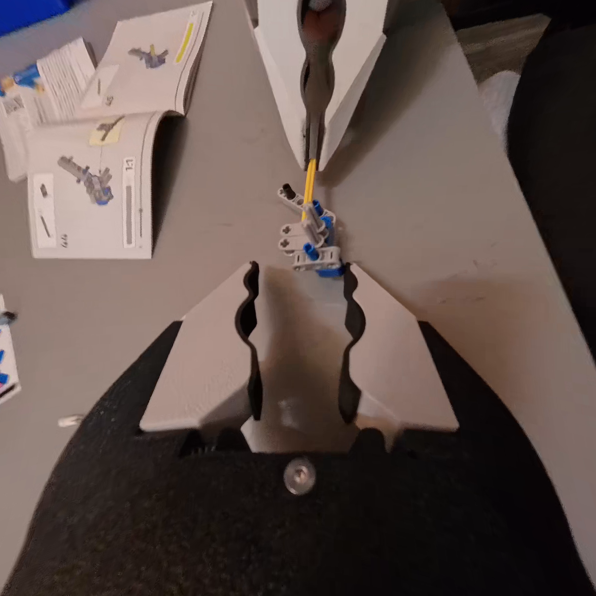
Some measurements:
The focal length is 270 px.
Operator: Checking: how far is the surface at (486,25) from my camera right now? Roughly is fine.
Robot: 106 centimeters.
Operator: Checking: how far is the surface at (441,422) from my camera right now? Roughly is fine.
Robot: 6 centimeters.
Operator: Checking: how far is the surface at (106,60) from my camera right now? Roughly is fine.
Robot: 25 centimeters.
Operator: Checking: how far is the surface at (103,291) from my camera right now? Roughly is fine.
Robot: 19 centimeters.
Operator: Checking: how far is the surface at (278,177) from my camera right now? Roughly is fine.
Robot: 18 centimeters.
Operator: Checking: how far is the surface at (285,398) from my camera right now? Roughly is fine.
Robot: 14 centimeters.
